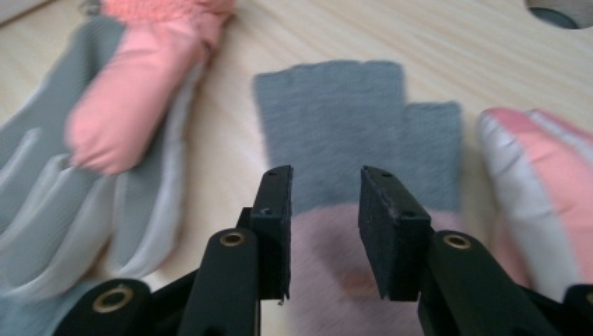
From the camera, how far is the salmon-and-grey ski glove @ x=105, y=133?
12.1 centimeters

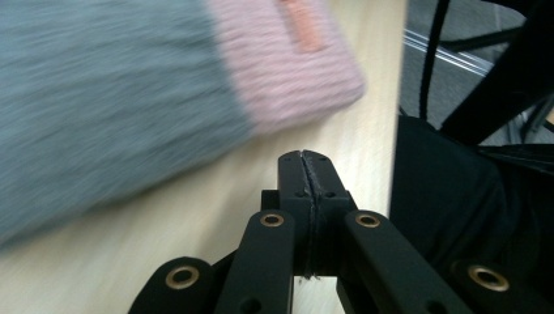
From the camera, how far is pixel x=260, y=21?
11.9 centimeters

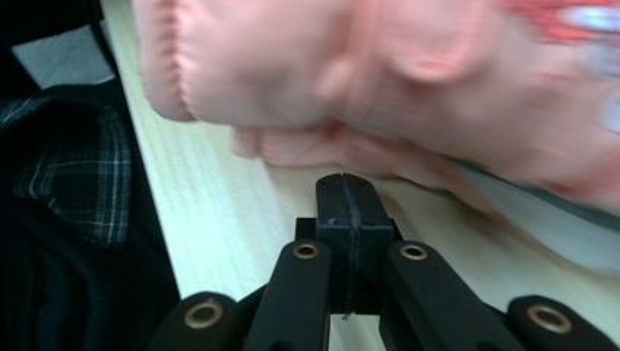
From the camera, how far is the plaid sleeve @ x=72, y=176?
25.0 centimeters

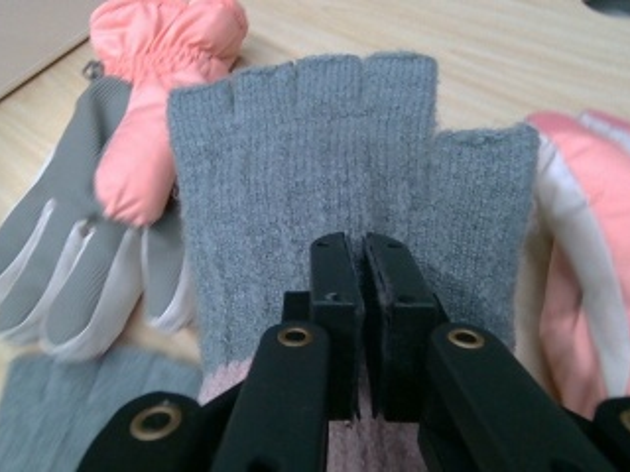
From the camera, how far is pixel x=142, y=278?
19.8 centimeters

